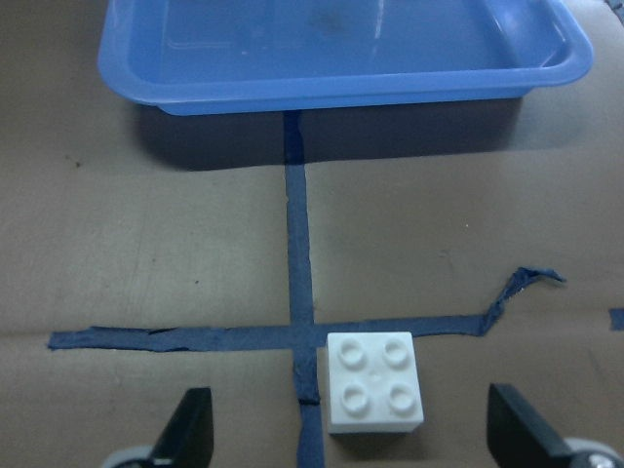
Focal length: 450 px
**Question:** For this image, determine the depth of point (123, 404).
**Answer:** roughly 17.2 centimetres

**Question:** Figure out whether point (78, 365) or point (545, 209) is nearer the camera.
**Answer:** point (78, 365)

**Question:** What distance separates point (570, 77) from the camera?
**Answer:** roughly 23.1 centimetres

**Question:** Which lies at the greater depth: point (163, 122) or point (475, 294)?
**Answer:** point (163, 122)

